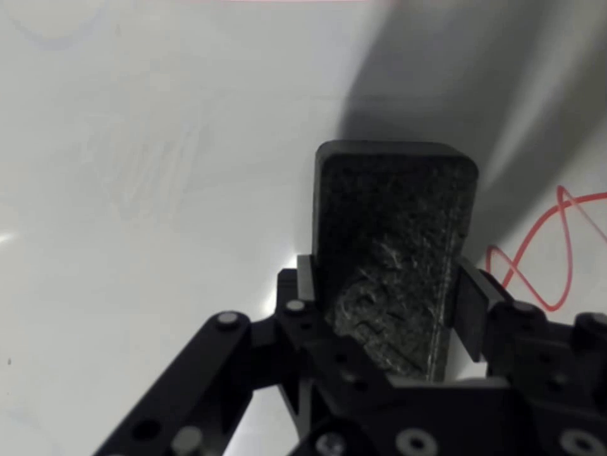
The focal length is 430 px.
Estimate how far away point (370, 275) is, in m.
0.147
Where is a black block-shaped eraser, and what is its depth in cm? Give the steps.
Location: (396, 209)
Opposite edges: (312, 241), (454, 266)
Size in pixels = √((454 - 312)² + (266 - 241)²) = 144 px
Physical size ≈ 4.9 cm
Distance = focal length · physical size / size in pixels = 430 · 4.9 / 144 = 14.6 cm
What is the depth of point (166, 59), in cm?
17.5
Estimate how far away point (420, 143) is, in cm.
15.9
